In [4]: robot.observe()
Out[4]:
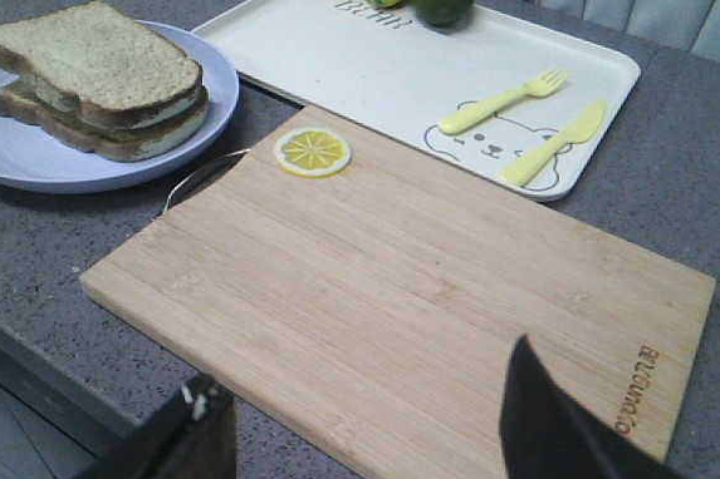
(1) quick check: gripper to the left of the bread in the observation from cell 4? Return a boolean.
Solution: false
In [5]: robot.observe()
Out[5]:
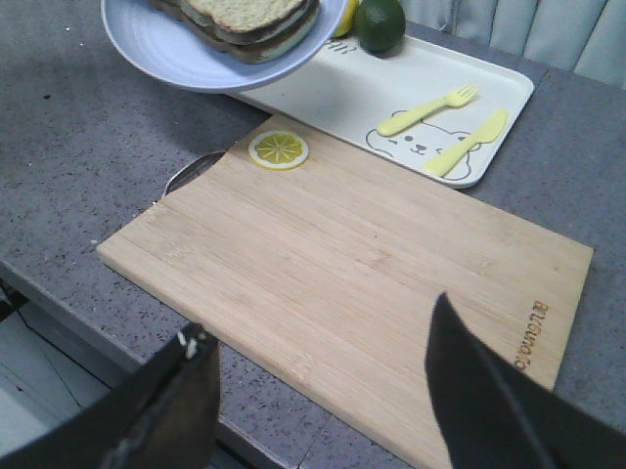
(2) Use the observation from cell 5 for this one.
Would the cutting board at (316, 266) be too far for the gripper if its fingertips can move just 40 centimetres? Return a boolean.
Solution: false
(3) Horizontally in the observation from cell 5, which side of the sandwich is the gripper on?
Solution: right
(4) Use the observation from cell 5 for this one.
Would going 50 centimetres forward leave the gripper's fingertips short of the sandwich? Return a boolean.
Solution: false
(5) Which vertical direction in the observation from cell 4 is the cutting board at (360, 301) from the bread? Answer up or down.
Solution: down
